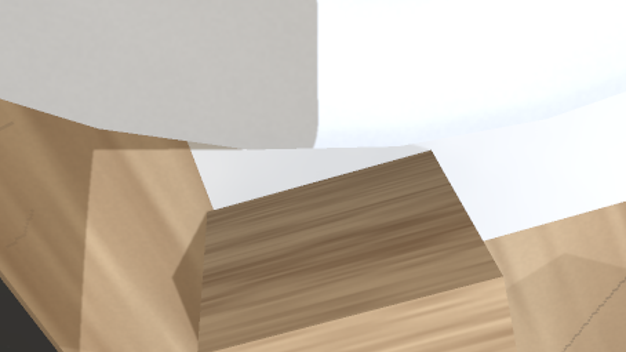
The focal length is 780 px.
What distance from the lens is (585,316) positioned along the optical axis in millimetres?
136

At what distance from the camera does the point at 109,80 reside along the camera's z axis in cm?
8.8

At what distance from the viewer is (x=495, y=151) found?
0.397 feet

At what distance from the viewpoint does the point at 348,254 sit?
10.0cm

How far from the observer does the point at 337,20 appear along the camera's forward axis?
92mm

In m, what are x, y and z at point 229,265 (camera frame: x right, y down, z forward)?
(-0.011, 0.012, 0.105)

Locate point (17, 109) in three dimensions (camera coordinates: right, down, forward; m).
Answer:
(-0.043, -0.010, 0.112)

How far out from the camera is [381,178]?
116mm

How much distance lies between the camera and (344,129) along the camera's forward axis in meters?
0.09

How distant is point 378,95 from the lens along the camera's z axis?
0.303 feet

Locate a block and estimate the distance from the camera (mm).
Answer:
(359, 315), 88 mm

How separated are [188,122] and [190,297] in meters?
0.05

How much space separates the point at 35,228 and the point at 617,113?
90 millimetres

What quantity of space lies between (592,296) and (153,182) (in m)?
0.08

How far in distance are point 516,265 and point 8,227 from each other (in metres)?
0.08
